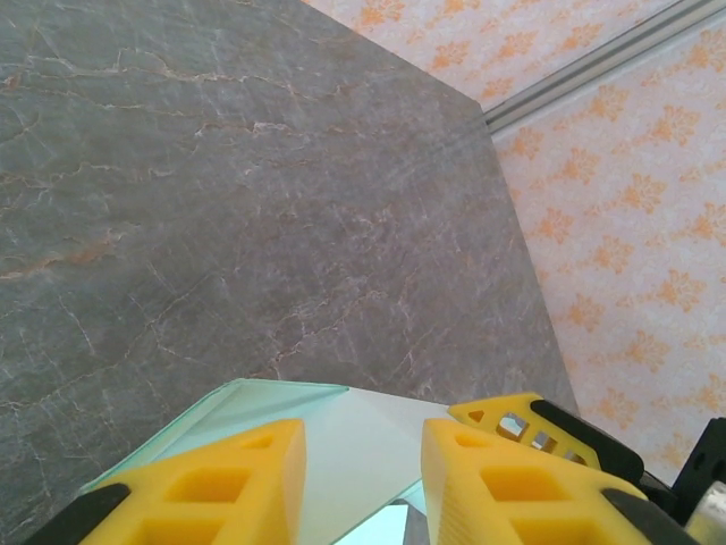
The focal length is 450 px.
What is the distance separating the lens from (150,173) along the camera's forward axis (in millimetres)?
249

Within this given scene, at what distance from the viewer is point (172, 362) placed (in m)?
0.227

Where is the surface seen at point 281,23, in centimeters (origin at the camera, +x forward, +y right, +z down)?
(38.2, -6.5, -21.5)

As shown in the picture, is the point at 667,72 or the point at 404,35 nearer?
the point at 404,35

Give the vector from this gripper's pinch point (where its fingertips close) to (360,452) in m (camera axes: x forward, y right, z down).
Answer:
(0.024, 0.000, 0.013)

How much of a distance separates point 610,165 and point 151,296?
0.649 m

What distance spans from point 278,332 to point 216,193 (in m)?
0.095

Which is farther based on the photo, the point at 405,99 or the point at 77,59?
the point at 405,99

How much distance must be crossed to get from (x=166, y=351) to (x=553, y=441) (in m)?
0.181

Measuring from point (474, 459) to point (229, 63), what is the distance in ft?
1.079

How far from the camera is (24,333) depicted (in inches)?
7.26

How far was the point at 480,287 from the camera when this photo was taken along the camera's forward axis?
0.510 m

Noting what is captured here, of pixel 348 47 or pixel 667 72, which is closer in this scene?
pixel 348 47

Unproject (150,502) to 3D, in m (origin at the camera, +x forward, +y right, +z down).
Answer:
(0.060, -0.028, 0.031)

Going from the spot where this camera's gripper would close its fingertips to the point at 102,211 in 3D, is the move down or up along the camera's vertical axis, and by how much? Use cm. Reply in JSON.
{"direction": "up", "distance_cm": 6.6}

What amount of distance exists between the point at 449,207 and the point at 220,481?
18.61 inches

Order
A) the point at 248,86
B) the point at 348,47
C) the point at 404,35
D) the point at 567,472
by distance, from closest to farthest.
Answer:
the point at 567,472 → the point at 248,86 → the point at 348,47 → the point at 404,35

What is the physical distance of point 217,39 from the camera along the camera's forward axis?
0.319 m

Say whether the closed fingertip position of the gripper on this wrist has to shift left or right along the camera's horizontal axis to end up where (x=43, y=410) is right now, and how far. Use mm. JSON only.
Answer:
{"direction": "left", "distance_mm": 130}

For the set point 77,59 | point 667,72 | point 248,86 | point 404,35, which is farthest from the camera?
point 667,72

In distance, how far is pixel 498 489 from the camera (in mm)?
72

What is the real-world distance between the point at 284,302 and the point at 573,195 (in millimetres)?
555

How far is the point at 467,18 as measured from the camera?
506mm

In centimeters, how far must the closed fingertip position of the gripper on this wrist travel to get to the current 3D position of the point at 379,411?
4.2

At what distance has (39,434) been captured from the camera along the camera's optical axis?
0.178 m

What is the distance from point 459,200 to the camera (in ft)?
1.775

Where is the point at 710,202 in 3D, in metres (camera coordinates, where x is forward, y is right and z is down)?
(0.565, 0.452, -0.091)
